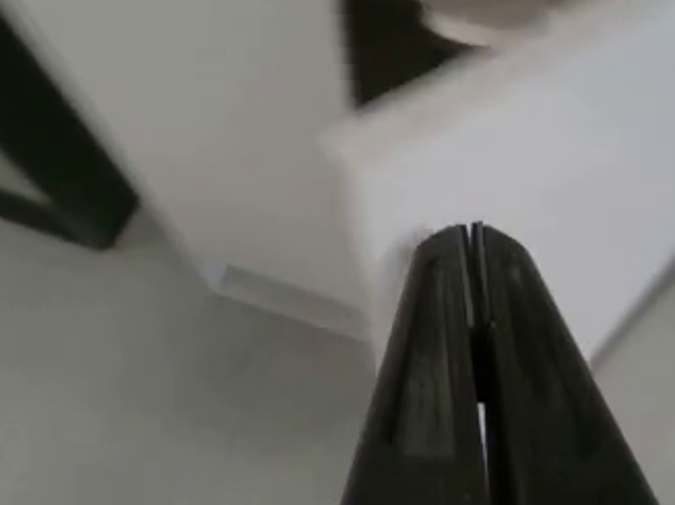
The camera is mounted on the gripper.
| the point at (x=234, y=225) observed depth (cm) | 85.1 |
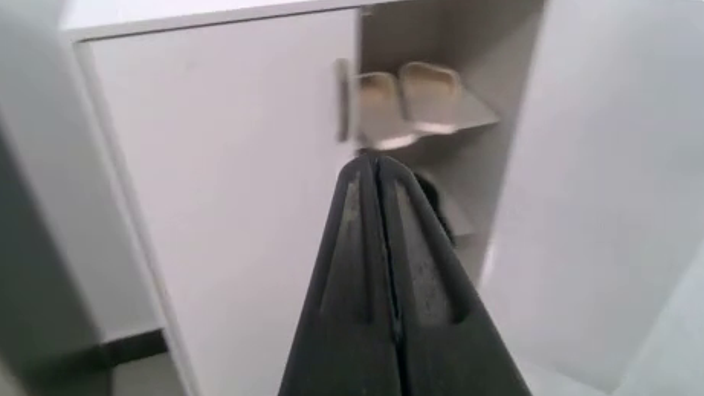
| the point at (x=527, y=8) observed depth (cm) | 54.5 |
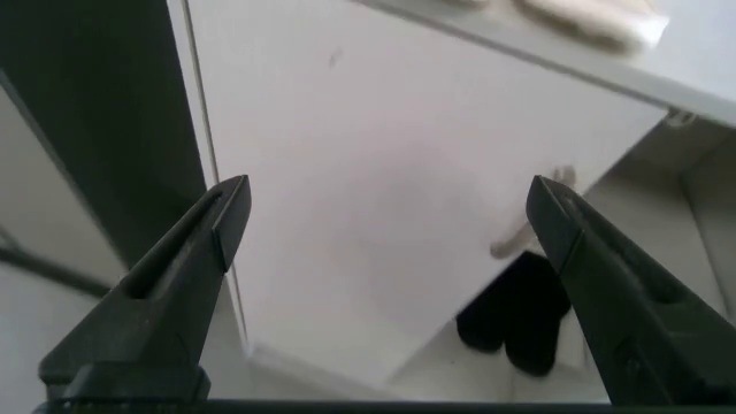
| the point at (x=383, y=381) observed depth (cm) | 64.1 |
